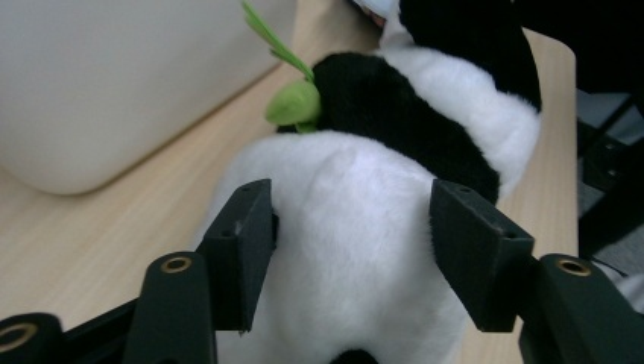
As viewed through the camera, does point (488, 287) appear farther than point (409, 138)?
No

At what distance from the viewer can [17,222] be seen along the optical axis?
0.685 feet

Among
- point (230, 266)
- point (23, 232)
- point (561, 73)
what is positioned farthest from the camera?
point (561, 73)

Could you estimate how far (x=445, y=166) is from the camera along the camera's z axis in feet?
0.45

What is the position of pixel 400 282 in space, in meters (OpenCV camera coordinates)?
(0.023, 0.029, 0.095)

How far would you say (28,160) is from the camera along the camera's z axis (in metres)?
0.17

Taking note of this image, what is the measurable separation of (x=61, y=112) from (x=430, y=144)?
18.3 centimetres

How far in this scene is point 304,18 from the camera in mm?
368

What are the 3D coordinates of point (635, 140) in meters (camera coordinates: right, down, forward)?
(1.211, -0.158, 1.254)

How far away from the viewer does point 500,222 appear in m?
0.07

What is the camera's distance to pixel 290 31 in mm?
295

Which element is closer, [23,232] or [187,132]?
[23,232]

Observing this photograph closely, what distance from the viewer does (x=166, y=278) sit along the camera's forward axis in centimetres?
5.9

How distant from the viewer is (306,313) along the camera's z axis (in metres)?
0.12

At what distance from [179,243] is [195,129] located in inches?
3.83

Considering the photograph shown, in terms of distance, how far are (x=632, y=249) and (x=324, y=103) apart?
1.38m

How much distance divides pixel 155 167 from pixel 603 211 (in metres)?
0.56

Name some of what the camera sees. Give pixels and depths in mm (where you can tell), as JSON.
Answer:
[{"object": "white bin", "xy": [114, 84], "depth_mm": 181}, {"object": "plush panda", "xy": [357, 251], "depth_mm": 96}, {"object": "desk", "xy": [78, 244], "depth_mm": 206}, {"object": "green felt sprig", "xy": [293, 102]}]
